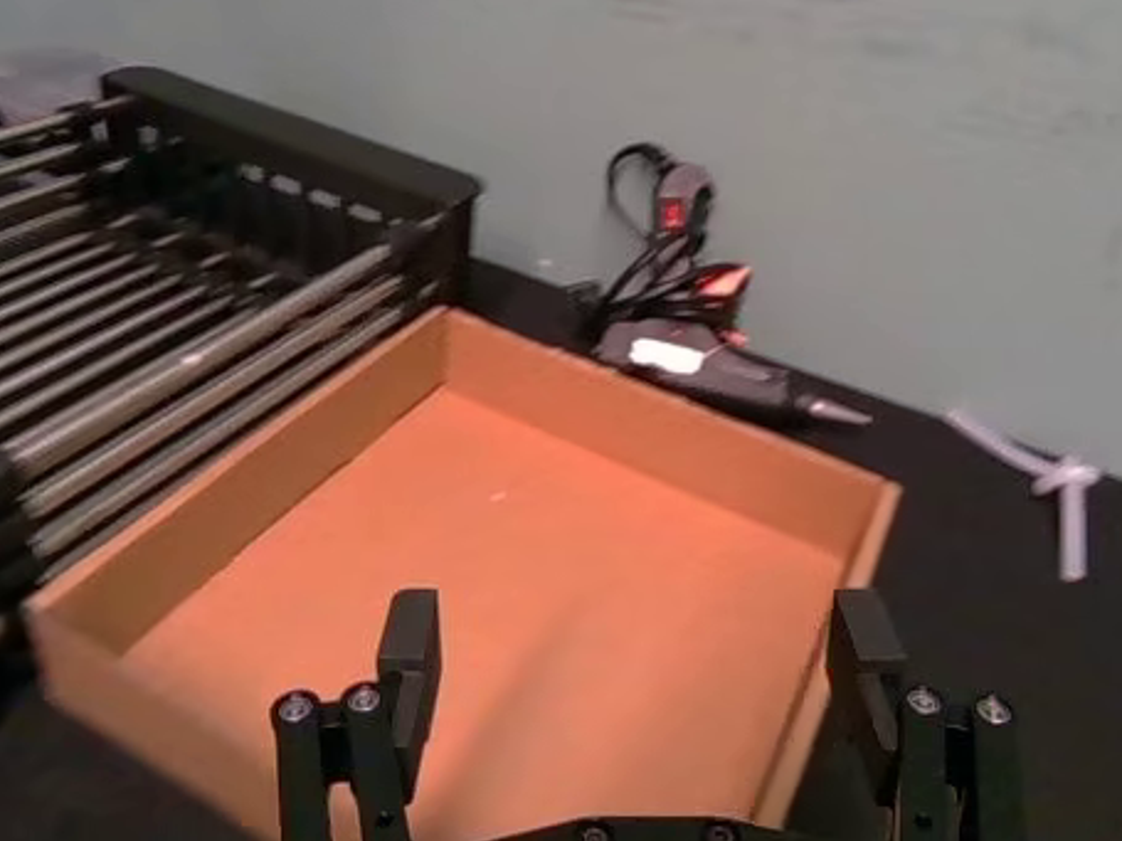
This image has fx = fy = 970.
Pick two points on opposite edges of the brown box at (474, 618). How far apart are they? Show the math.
True span ~ 20.2 cm
Opposite edges: (167, 501), (807, 746)
Span in pixels = sqrt((807 - 167)**2 + (746 - 501)**2) = 685 px
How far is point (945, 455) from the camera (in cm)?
44.0
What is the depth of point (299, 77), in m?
0.55
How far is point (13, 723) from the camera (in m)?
0.27
